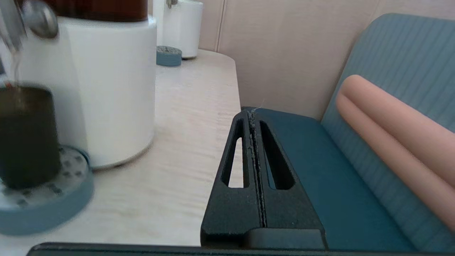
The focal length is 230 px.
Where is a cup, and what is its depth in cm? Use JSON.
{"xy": [29, 140], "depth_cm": 25.2}
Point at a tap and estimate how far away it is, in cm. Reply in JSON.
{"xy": [37, 18], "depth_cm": 25.6}
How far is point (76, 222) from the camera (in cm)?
30.7
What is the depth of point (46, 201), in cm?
27.2
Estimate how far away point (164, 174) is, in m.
0.406
